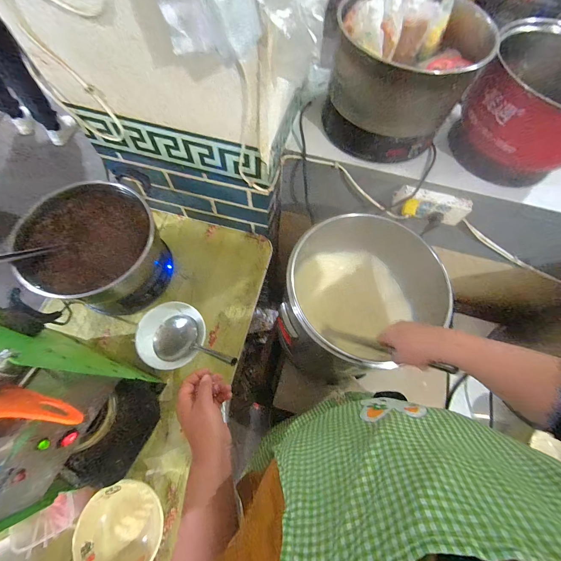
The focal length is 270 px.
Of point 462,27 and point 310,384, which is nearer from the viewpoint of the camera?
point 462,27

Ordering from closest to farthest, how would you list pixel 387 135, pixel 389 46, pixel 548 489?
pixel 548 489, pixel 389 46, pixel 387 135

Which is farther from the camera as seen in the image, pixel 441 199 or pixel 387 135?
pixel 441 199

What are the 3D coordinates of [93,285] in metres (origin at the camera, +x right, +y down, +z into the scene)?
(-0.386, 0.010, 0.552)

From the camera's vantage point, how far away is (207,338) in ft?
2.31

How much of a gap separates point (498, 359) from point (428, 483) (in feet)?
0.81

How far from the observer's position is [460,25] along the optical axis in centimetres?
56.5

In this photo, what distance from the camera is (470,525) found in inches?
6.56

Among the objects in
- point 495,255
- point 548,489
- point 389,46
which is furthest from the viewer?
point 495,255

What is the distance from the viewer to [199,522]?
1.114ft

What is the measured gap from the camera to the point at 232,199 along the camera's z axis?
707 millimetres

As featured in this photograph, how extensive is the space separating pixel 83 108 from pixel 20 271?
362 mm

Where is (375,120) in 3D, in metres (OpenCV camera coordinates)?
(0.206, -0.349, 0.584)

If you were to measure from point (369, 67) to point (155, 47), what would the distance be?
38.2cm

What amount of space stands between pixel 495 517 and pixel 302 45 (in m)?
0.53

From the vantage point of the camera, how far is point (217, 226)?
2.765 feet

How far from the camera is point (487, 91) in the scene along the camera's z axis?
0.56m

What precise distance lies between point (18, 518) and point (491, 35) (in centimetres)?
112.3

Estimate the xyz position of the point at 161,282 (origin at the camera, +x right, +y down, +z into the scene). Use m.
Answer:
(-0.313, 0.004, 0.706)

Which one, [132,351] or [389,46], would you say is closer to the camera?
[389,46]

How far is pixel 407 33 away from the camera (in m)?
0.55

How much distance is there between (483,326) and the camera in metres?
1.06

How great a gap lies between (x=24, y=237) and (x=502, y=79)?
103.4 centimetres
